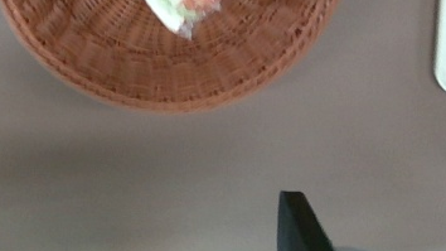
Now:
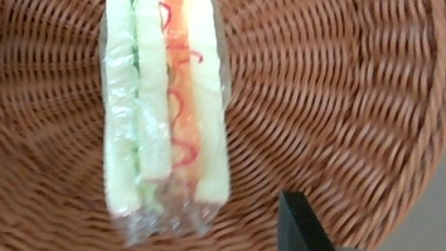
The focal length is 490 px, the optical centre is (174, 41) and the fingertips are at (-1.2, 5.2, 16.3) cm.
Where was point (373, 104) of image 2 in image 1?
out of view
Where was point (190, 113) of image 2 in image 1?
out of view
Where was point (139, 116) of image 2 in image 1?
out of view
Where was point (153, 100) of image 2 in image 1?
out of view
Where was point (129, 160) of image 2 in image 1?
[164, 3]
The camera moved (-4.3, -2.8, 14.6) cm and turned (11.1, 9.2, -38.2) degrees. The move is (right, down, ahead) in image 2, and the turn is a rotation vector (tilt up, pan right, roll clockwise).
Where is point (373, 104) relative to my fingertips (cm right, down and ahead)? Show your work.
Match in image 1: out of view, so can't triangulate
Estimated depth ≈ 28.3 cm
Right of the camera = (x - centre x) * depth / focal length = (373 - 174) * 28.3 / 490 = 11.5 cm
Down from the camera = (y - centre y) * depth / focal length = (104 - 41) * 28.3 / 490 = 3.6 cm
Offset = (right, down, depth) - fingertips = (11.5, 3.6, 28.3) - (-1.2, 5.2, 16.3) = (12.7, -1.6, 12.0) cm
Is that point where the fingertips would close? no
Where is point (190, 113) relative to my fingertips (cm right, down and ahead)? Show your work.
Match in image 1: out of view, so can't triangulate
Estimated depth ≈ 19.7 cm
Right of the camera = (x - centre x) * depth / focal length = (190 - 174) * 19.7 / 490 = 0.6 cm
Down from the camera = (y - centre y) * depth / focal length = (113 - 41) * 19.7 / 490 = 2.9 cm
Offset = (right, down, depth) - fingertips = (0.6, 2.9, 19.7) - (-1.2, 5.2, 16.3) = (1.8, -2.3, 3.4) cm
Is that point where the fingertips would close? no
